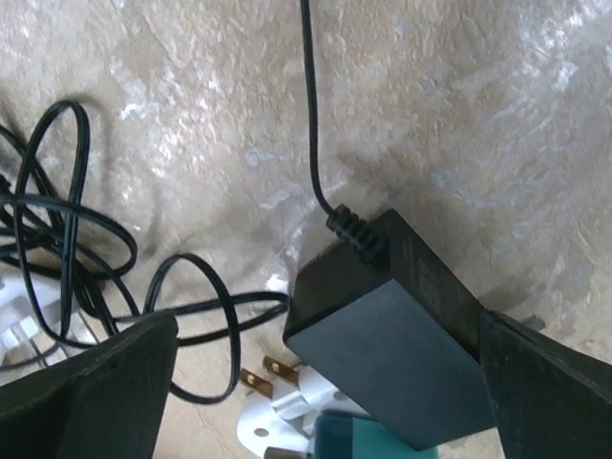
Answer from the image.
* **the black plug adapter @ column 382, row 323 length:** 7.5 cm.
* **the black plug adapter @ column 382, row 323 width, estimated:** 5.0 cm.
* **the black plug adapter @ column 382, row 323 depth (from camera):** 14.3 cm.
